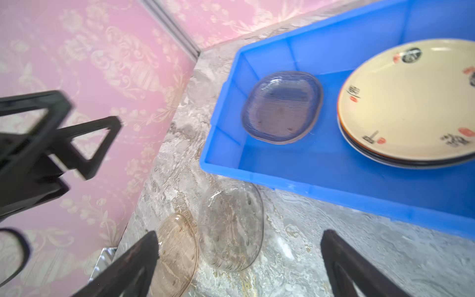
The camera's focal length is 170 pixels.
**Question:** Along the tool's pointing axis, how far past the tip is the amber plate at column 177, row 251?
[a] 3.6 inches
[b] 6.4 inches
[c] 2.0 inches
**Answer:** [b] 6.4 inches

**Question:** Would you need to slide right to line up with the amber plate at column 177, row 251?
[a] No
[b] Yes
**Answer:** [a] No

